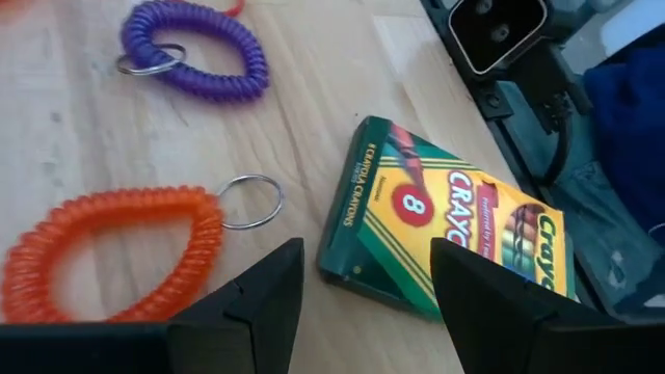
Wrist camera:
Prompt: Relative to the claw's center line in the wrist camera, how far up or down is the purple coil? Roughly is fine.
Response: You need 3 inches up.

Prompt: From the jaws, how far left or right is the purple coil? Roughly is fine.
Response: Estimate: 3 inches left.

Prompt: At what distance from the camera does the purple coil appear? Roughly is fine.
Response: About 5 inches from the camera.

